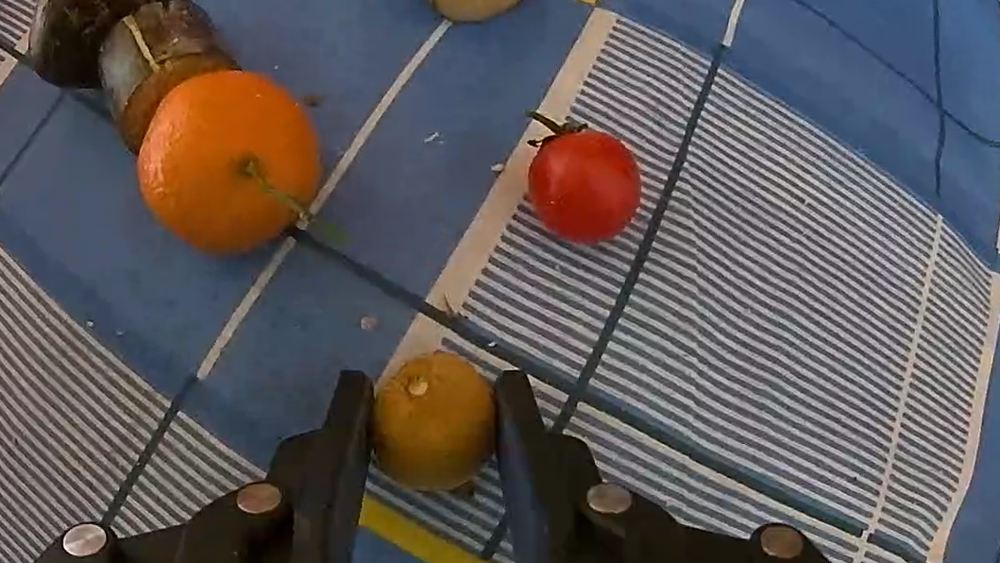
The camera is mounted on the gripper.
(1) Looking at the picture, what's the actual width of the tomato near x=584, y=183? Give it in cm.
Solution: approximately 2.6 cm
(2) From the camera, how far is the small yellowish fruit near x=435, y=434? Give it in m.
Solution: approximately 0.105 m
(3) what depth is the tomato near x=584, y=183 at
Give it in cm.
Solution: approximately 12.4 cm
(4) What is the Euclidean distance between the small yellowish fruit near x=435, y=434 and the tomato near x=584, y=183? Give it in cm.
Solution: approximately 6.2 cm
